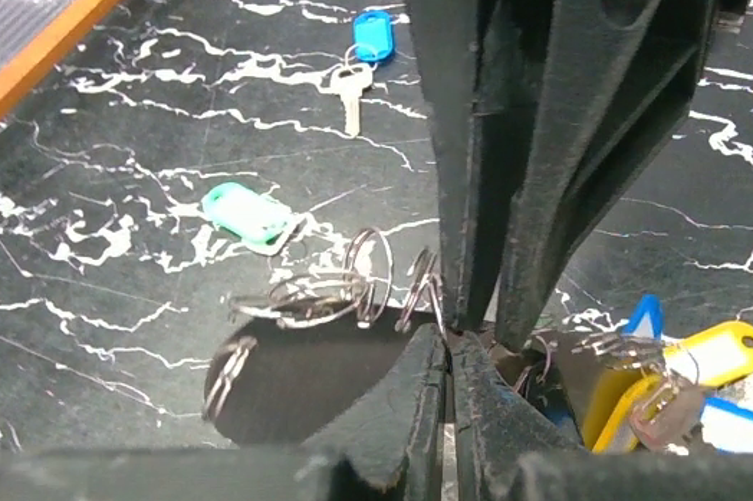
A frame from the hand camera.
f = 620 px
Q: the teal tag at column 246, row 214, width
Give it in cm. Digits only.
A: 2.5
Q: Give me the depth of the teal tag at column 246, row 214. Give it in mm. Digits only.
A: 304
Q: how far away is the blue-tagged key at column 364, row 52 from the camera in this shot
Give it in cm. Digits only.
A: 35.3
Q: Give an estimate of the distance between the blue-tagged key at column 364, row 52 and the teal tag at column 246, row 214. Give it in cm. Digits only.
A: 12.0
